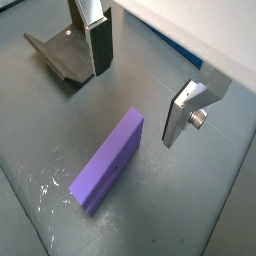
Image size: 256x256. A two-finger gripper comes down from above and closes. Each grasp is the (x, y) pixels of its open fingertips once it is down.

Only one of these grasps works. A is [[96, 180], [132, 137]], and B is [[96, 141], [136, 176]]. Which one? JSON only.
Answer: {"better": "B", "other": "too_narrow"}

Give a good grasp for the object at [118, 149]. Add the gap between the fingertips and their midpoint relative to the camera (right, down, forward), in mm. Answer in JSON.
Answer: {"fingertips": [[99, 144], [127, 180]], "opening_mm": 51, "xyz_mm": [-15, 32, 196]}

